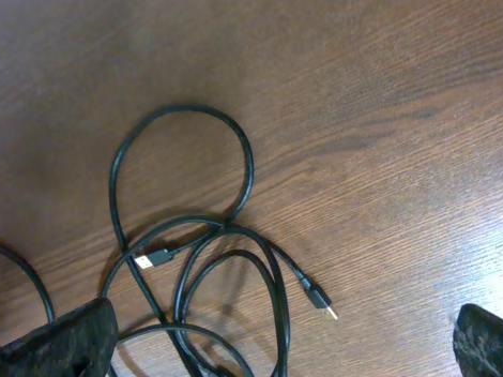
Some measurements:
Operator: How far away is the small plug located at (316, 293) from the hand's fingertips? Use centimetres.
Robot: Roughly 18.3cm.
